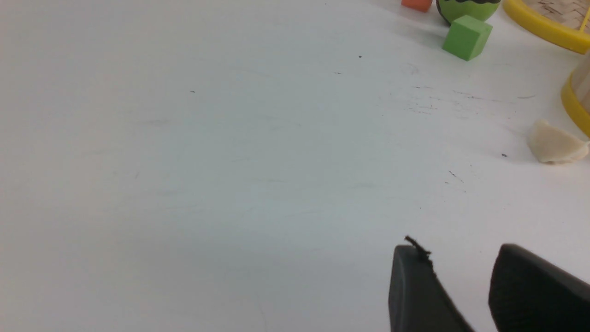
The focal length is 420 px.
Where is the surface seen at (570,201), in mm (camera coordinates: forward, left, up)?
(317, -207, -23)

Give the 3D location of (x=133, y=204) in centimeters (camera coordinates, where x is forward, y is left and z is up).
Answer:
(25.5, 10.0, -2.1)

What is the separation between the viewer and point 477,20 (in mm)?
463

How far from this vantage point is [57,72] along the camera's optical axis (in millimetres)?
345

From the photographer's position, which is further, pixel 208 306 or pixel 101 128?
pixel 101 128

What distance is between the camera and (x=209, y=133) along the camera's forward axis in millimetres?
314

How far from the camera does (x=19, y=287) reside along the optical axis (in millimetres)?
208

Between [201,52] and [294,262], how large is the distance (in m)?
0.247

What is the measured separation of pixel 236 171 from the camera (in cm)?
28.8

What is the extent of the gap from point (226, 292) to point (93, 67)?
0.245 m

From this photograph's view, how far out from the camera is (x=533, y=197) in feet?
1.031

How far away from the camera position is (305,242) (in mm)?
252

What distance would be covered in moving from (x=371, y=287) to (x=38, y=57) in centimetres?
33.0

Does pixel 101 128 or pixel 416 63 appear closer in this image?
pixel 101 128

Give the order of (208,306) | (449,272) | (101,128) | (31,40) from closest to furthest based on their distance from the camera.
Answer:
1. (208,306)
2. (449,272)
3. (101,128)
4. (31,40)

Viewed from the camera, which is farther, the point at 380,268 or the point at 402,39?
the point at 402,39

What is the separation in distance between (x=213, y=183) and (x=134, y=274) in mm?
78

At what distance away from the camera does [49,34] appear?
385 millimetres

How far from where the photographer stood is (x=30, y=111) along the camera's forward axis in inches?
12.00

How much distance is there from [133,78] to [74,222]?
0.512 ft

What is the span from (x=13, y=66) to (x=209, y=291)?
0.270m

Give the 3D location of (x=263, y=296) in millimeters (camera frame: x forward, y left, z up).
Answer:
(222, 18, -67)

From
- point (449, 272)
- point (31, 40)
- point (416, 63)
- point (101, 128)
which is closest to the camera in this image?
point (449, 272)
